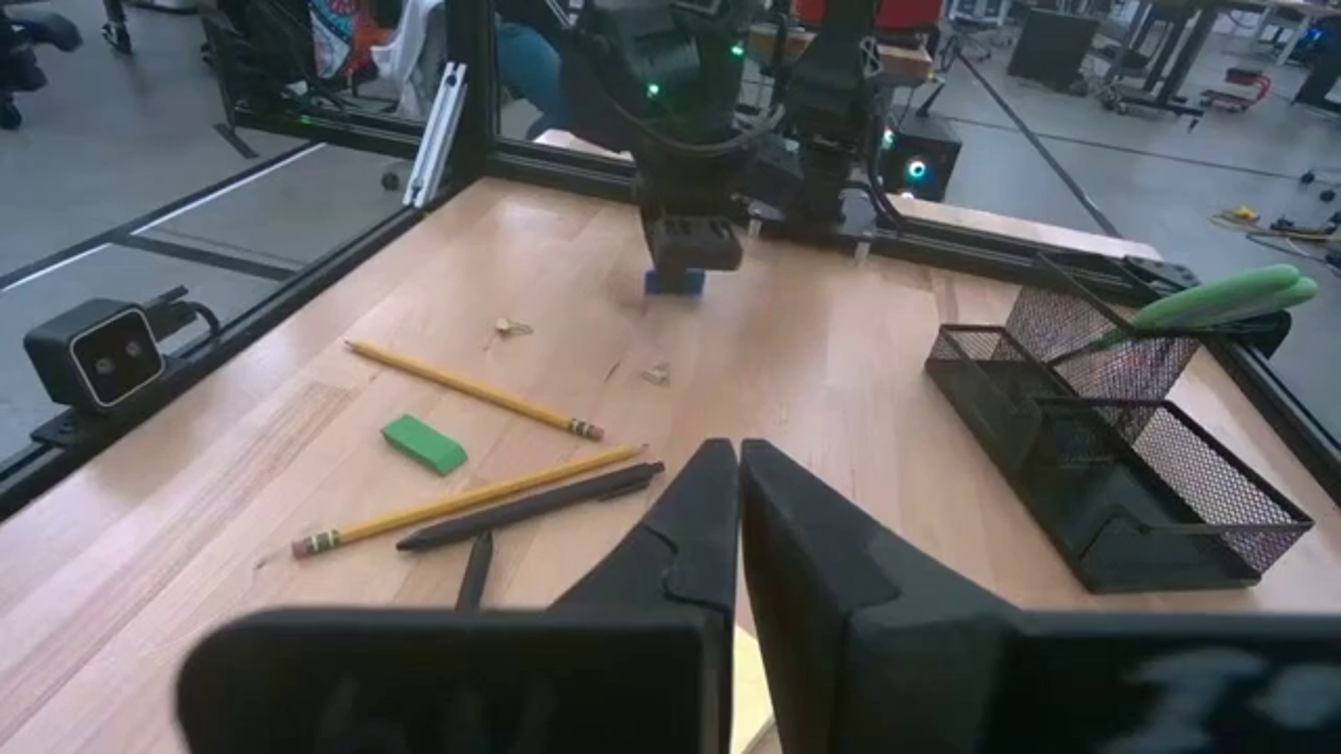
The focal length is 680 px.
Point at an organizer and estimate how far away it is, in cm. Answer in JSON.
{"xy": [1138, 537], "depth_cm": 33.8}
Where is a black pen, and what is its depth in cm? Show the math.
Location: (625, 480)
Endpoints: (396, 546), (662, 470)
Span in the image = √((662 - 396)² + (546 - 470)²) = 277 px
Physical span ≈ 14.2 cm
Distance = focal length · physical span / span in the image = 680 · 14.2 / 277 = 34.9 cm
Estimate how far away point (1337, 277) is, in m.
3.08
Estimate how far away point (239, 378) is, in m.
0.41
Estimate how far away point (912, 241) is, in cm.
66.5
